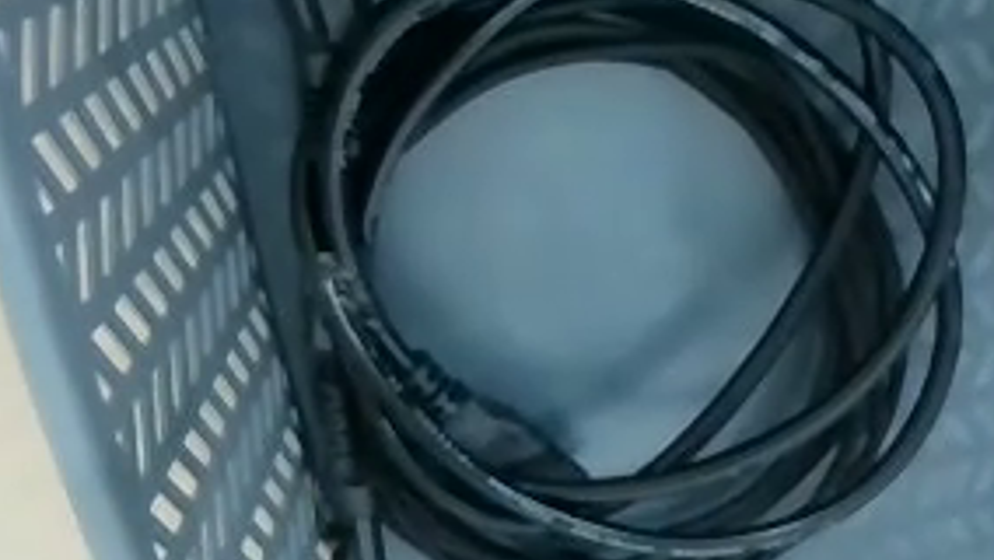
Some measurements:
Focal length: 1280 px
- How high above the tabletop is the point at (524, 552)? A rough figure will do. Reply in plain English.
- Relative to the tabletop, the height of the point at (524, 552) is 2 cm.
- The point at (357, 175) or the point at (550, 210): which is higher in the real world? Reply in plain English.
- The one that's higher is the point at (357, 175).
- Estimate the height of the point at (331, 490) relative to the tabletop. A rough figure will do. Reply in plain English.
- Measured up from the tabletop, the point at (331, 490) is at 2 cm.
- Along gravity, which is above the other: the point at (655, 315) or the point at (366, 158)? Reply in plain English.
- The one that's higher is the point at (366, 158).
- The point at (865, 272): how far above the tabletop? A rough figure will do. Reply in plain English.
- The point at (865, 272) is 2 cm above the tabletop.
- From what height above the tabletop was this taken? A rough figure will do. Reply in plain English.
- The camera is 31 cm above the tabletop.
